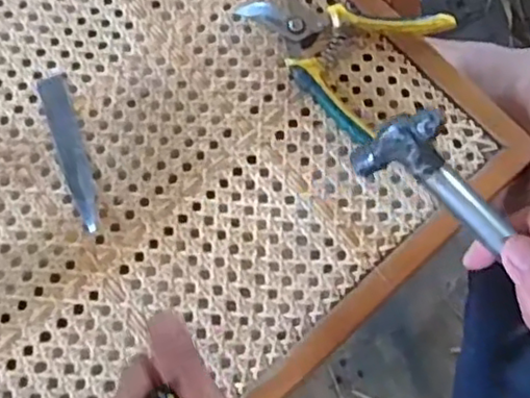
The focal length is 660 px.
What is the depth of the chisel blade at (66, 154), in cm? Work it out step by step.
Endpoints: (50, 77), (94, 232)
Real size ~ 13.6 cm
Apparent size = sqrt((94 - 50)**2 + (232 - 77)**2) = 161 px
Depth = focal length * real size / apparent size = 660 * 13.6 / 161 = 55.8 cm
